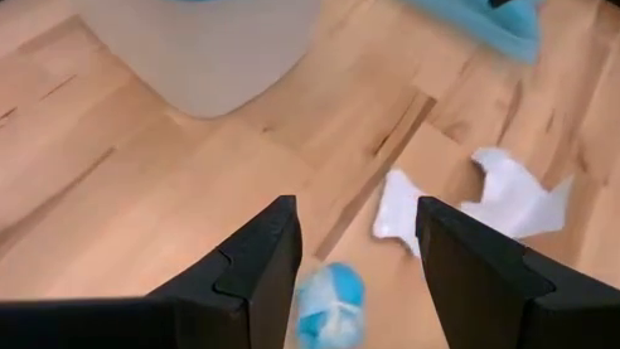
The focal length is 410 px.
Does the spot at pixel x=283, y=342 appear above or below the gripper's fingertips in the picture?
below
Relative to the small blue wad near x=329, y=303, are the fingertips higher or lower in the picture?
higher
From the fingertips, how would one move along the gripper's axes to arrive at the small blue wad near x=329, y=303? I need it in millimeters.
left 6 millimetres, down 125 millimetres, forward 109 millimetres
